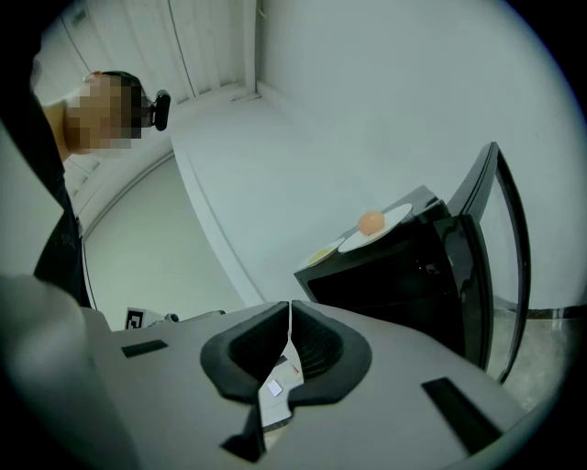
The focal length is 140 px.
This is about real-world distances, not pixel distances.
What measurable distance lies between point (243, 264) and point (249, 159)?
75.3 cm

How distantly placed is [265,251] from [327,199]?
1.806 feet

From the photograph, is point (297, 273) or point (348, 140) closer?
point (297, 273)

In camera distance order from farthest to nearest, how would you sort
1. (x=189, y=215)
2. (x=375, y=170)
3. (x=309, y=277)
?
(x=189, y=215), (x=375, y=170), (x=309, y=277)

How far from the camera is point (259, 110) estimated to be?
106.0 cm

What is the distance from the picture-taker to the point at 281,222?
0.869 metres

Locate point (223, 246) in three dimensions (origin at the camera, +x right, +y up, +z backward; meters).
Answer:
(-0.426, -0.080, -0.778)

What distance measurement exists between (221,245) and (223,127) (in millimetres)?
1049

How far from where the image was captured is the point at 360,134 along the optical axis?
682 millimetres

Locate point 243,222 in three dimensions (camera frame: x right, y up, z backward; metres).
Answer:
(-0.317, 0.066, -0.835)

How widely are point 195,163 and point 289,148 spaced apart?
29.24 inches

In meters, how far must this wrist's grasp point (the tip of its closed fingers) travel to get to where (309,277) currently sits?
0.275

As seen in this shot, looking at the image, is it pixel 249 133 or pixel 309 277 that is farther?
pixel 249 133

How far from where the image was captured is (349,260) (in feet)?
0.846

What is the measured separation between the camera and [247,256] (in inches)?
31.32

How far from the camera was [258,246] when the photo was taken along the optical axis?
0.818 meters

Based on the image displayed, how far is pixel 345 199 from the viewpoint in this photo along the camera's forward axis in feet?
3.141

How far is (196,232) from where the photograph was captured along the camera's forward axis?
3.009 ft

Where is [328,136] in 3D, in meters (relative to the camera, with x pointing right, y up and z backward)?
(0.252, 0.706, -0.876)

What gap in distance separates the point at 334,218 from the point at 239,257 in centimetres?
65.7

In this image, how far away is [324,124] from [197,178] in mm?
997

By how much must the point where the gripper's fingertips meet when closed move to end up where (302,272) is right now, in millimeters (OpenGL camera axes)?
(29, -57, -276)

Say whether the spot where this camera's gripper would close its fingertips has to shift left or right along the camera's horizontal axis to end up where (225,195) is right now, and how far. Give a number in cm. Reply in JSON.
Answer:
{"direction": "left", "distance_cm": 45.4}

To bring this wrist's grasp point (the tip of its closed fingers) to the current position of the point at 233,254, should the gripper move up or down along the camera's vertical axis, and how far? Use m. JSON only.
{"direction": "down", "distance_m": 0.075}

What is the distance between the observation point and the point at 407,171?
58.1 cm

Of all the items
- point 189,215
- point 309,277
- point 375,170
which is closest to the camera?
point 309,277

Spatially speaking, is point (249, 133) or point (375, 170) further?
point (249, 133)
